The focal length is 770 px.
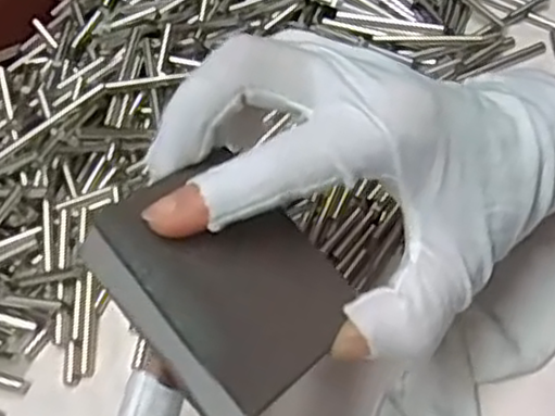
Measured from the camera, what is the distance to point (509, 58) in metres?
0.36

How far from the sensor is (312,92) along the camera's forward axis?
22.7 centimetres

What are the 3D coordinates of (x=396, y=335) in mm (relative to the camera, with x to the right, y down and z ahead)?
(34, 35, 221)

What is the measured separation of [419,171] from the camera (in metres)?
0.22

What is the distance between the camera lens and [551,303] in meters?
0.29

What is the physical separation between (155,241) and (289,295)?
0.132 feet

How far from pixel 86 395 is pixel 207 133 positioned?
133mm

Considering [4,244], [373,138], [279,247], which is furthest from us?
[4,244]

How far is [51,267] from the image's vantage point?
1.100 feet

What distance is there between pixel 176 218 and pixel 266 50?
0.05 metres

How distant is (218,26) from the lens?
0.38 m

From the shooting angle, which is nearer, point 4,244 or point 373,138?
point 373,138

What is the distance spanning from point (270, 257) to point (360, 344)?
1.41 inches

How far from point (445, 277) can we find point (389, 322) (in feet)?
0.07

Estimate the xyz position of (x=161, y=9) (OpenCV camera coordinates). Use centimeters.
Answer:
(-5.8, -10.0, 39.5)

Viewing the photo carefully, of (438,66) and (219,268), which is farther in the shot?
(438,66)

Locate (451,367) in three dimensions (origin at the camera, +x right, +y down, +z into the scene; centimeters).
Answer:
(6.4, 5.9, 28.9)

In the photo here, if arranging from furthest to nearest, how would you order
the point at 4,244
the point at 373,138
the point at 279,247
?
the point at 4,244 → the point at 279,247 → the point at 373,138

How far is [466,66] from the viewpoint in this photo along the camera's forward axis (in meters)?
0.36

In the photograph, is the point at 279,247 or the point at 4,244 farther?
the point at 4,244

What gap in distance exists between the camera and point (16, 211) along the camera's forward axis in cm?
34.4

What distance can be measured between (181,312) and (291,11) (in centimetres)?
20.5

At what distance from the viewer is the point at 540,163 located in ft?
0.80
